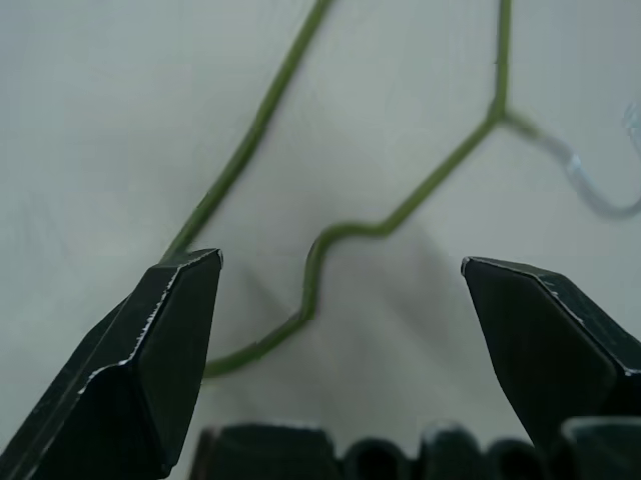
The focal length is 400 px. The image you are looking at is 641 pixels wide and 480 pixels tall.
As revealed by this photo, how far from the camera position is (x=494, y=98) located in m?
0.162

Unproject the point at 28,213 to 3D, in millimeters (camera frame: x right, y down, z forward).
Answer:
(-80, -7, 110)

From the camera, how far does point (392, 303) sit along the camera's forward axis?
0.438ft

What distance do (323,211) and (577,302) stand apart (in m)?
0.080

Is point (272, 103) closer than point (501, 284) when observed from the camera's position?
No

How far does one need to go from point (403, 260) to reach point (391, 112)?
0.055 metres

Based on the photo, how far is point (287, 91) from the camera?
13.5 cm

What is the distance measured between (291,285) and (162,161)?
0.180 ft

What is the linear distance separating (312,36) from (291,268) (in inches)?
3.28

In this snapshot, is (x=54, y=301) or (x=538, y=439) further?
(x=54, y=301)

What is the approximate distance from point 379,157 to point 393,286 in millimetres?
46

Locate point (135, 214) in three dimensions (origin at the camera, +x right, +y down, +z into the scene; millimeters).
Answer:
(-53, -7, 117)

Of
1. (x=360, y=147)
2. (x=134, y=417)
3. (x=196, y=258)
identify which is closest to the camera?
(x=134, y=417)

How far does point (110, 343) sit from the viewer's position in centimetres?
5.9

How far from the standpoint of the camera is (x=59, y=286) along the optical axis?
0.110 metres

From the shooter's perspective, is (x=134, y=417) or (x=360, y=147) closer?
(x=134, y=417)

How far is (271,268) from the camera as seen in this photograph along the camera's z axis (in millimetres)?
124

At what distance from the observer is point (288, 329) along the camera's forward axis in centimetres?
12.2

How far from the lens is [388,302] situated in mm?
133

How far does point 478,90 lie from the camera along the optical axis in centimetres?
16.0

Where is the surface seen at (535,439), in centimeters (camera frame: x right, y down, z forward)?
(4.1, 3.8, 7.3)

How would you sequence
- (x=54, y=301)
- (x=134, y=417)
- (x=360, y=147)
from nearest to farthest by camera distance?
1. (x=134, y=417)
2. (x=54, y=301)
3. (x=360, y=147)

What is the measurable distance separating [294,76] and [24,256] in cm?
9.9
